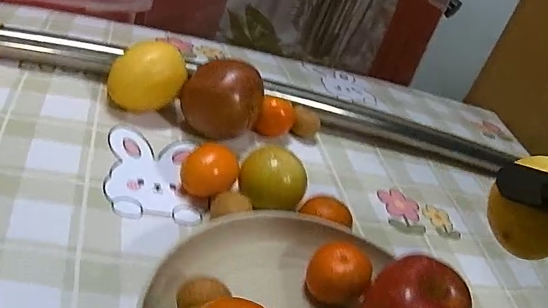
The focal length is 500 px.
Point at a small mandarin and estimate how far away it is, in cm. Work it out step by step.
Position in the image: (338, 272)
Opposite edges: (316, 307), (357, 245)
Span in the image = sqrt((357 - 316)^2 + (307 - 245)^2) = 74 px
Real span: about 4.2 cm
Distance = focal length * real span / span in the image = 500 * 4.2 / 74 = 28.4 cm
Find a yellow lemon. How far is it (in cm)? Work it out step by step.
Position in the image: (146, 75)
Opposite edges: (106, 82), (187, 70)
Span in the image = sqrt((187 - 106)^2 + (82 - 70)^2) = 82 px
Real span: about 6.2 cm
Distance = focal length * real span / span in the image = 500 * 6.2 / 82 = 37.8 cm
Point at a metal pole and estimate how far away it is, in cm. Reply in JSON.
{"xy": [26, 44], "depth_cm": 37.1}
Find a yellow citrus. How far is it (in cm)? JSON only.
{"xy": [529, 223], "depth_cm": 22.0}
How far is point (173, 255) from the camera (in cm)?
24.5
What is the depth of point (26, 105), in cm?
34.0
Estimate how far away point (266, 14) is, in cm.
74.0
